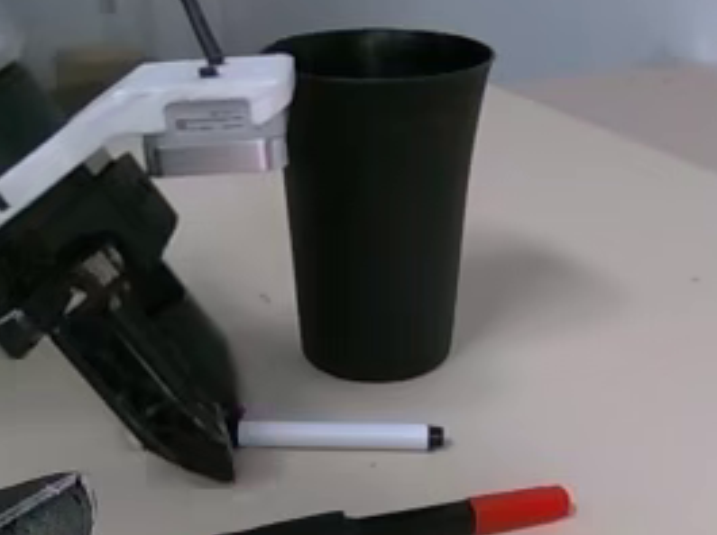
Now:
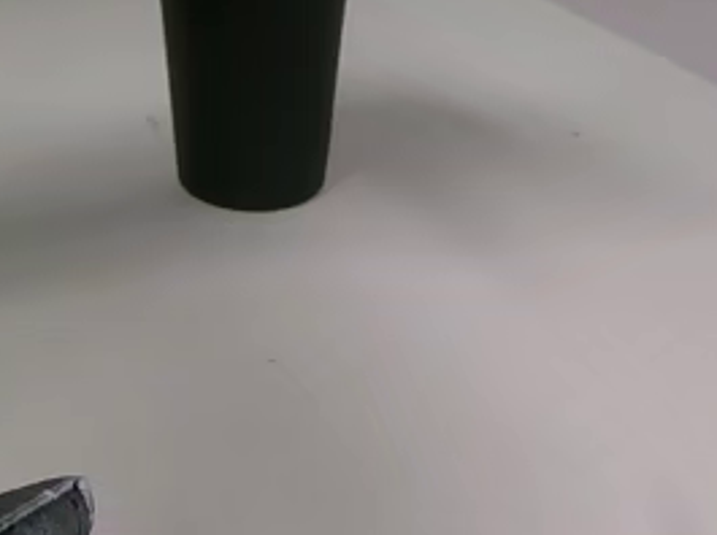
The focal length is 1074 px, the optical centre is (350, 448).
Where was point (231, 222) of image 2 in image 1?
[360, 396]
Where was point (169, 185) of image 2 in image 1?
[292, 359]
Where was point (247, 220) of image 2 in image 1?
[377, 392]
